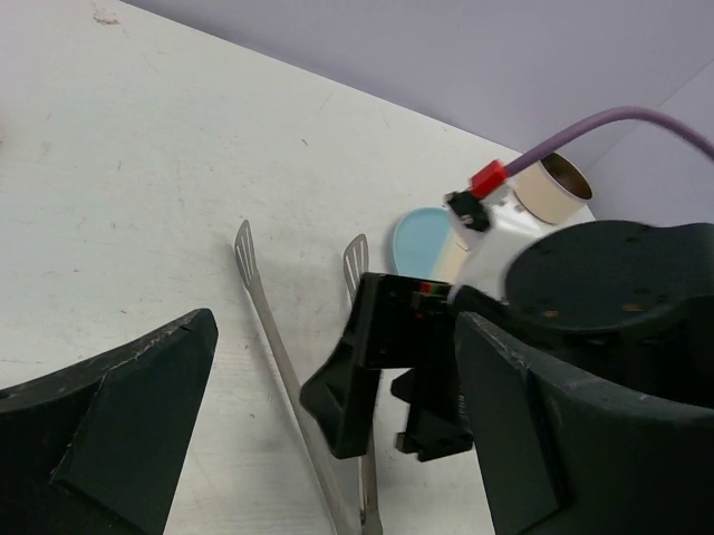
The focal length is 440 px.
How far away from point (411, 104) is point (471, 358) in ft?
2.222

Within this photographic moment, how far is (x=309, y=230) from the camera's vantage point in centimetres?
45.8

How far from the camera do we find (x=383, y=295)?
223 millimetres

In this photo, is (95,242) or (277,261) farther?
(277,261)

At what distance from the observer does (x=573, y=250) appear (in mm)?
151

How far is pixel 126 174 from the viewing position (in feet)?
1.292

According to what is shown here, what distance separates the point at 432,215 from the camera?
0.559 meters

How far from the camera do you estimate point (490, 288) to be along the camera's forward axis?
0.764 ft

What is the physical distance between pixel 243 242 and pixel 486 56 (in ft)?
1.687

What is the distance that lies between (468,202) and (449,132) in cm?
54.4

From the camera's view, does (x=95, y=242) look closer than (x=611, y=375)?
No

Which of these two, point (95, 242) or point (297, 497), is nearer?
point (297, 497)

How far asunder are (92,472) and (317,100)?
0.595m

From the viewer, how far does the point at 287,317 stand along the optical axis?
0.385 meters

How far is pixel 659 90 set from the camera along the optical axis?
2.517 feet

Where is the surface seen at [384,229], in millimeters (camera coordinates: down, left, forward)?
(-50, -42, 515)

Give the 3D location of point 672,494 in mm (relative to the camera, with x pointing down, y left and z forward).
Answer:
(28, -40, 54)
